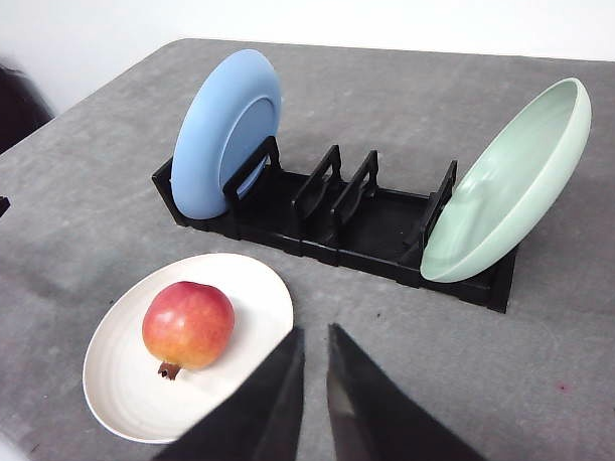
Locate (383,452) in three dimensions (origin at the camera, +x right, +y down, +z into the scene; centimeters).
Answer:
(1.0, 3.0, 6.1)

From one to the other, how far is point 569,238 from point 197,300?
365mm

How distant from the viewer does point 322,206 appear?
1.753ft

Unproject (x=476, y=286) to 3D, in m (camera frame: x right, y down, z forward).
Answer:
(0.152, 0.050, 0.406)

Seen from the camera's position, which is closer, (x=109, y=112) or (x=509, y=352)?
(x=509, y=352)

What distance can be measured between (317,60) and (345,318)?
57.4 centimetres

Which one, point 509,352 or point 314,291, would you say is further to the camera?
point 314,291

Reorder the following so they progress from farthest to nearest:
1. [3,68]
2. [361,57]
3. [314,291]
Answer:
[3,68] → [361,57] → [314,291]

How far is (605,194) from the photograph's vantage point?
1.584 ft

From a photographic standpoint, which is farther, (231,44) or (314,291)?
(231,44)

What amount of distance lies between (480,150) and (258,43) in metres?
0.579

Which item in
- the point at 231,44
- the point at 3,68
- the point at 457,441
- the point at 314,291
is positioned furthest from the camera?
the point at 3,68

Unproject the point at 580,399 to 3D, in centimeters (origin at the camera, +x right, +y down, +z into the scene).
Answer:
(20.8, 12.9, 34.5)

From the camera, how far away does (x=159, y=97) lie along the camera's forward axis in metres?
0.871

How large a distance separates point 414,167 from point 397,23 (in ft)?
1.137

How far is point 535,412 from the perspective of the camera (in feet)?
1.133

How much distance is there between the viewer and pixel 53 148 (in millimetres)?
803

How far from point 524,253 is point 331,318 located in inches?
8.00

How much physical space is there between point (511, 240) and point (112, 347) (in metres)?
0.375

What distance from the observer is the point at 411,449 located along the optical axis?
0.062m

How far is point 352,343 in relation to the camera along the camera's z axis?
0.097 metres

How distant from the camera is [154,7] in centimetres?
105.4

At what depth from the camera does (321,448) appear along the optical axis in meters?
0.359
